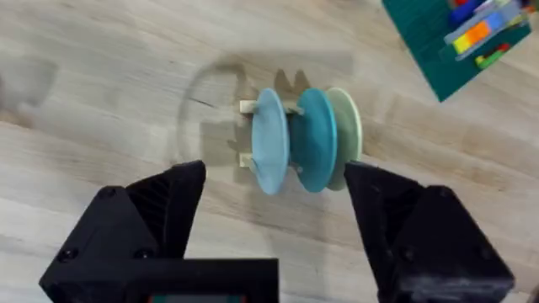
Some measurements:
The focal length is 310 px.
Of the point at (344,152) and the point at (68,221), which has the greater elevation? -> point at (344,152)
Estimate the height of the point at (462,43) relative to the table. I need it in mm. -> 69
